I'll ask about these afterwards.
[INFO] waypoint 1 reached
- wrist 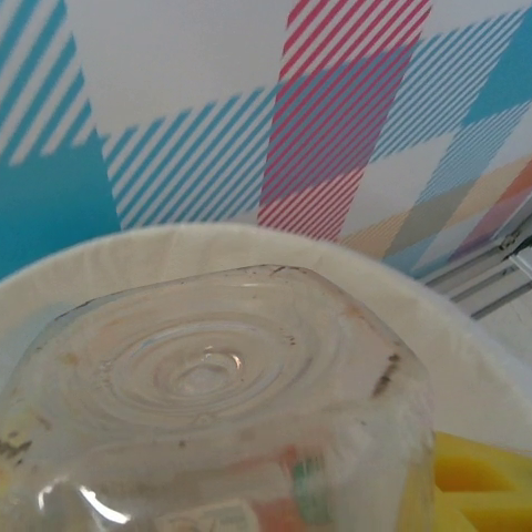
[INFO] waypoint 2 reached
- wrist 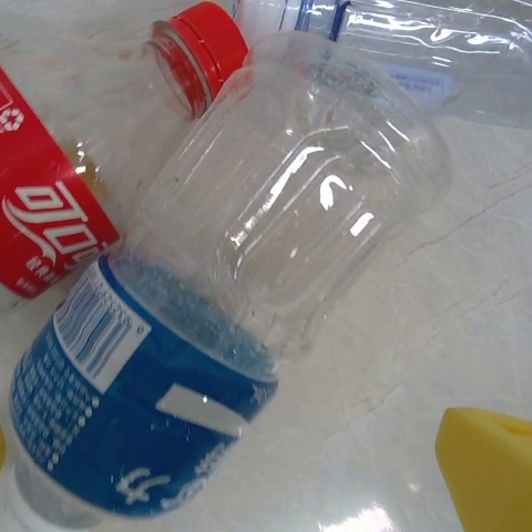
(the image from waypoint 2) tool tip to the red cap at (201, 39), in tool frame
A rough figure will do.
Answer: Left 0 inches, then up 3 inches, then forward 3 inches
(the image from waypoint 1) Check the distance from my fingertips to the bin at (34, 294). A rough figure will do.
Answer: 5 inches
